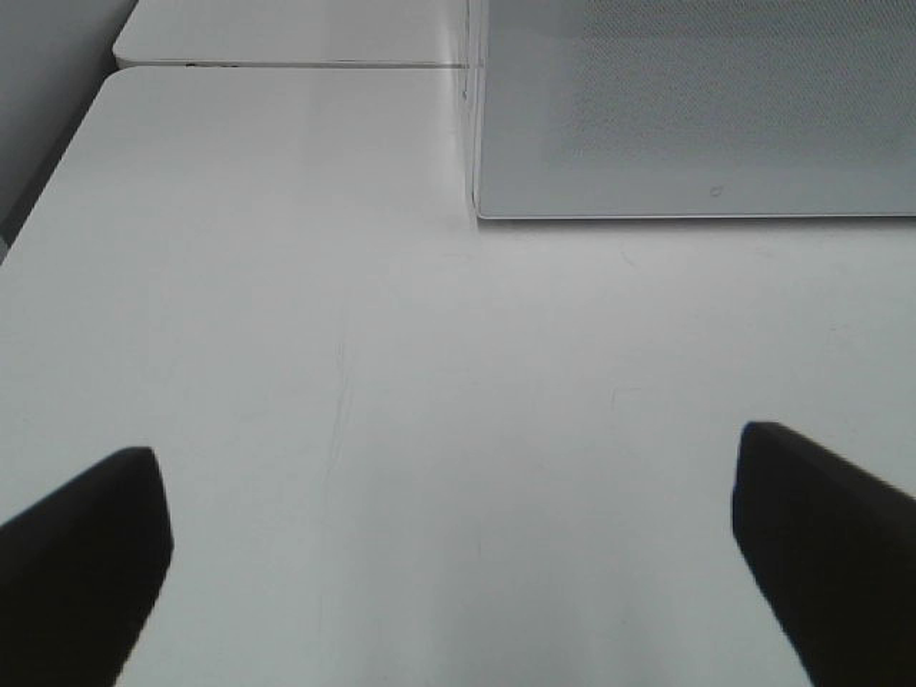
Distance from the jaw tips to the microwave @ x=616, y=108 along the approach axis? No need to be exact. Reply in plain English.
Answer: For the fingertips to be even with the microwave @ x=616, y=108, the arm must advance 36 centimetres.
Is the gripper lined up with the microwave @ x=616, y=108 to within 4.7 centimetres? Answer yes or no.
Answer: no
